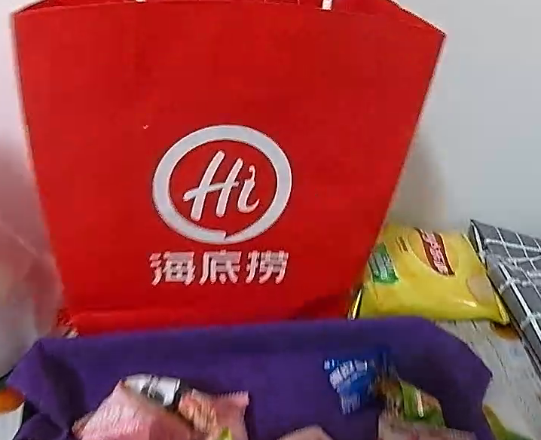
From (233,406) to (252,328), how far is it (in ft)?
0.207

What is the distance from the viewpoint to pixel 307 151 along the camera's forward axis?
0.899 ft

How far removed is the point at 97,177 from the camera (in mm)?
257

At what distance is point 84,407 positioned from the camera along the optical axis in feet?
0.978

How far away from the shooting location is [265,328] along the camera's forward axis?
0.345 meters

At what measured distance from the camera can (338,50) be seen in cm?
23.6

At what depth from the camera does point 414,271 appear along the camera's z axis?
41.0 cm

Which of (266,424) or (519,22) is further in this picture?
(519,22)

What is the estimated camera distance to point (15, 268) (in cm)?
30.7

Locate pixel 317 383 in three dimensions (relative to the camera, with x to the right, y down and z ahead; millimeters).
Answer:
(37, 126, 342)

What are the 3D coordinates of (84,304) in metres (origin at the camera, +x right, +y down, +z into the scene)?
(-0.135, 0.056, 0.314)

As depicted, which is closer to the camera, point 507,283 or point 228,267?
point 228,267

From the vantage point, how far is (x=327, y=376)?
1.138 feet

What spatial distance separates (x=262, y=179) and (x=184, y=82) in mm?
78

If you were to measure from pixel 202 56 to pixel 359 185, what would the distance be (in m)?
0.128

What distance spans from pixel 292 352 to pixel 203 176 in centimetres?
16.5

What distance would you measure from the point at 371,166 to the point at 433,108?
0.194m

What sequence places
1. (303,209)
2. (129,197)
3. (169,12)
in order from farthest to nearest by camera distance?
(303,209)
(129,197)
(169,12)

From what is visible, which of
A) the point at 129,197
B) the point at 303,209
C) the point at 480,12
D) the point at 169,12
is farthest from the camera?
the point at 480,12

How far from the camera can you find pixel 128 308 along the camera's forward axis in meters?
0.325

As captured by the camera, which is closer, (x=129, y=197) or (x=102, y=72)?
(x=102, y=72)

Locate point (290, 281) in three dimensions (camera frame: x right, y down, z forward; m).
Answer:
(0.014, 0.044, 0.333)

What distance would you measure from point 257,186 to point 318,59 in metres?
0.087
